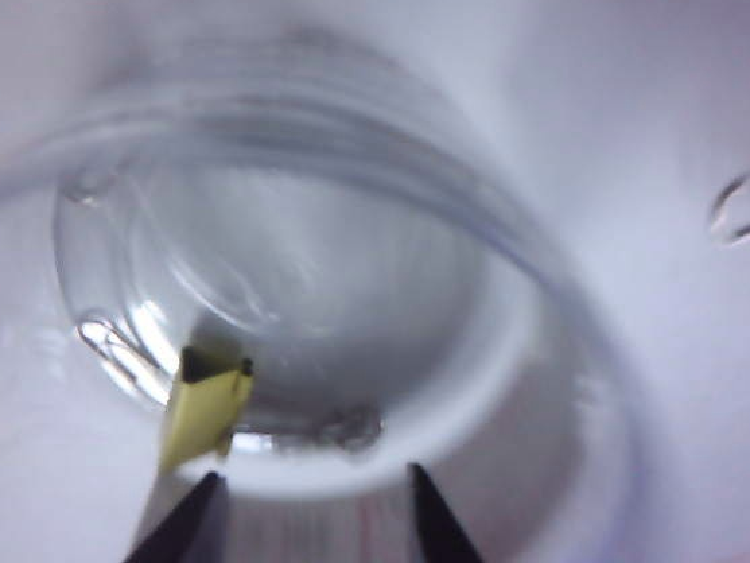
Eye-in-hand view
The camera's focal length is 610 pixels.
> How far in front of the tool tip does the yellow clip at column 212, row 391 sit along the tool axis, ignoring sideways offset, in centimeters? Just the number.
3.2
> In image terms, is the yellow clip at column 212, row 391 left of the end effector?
Yes.
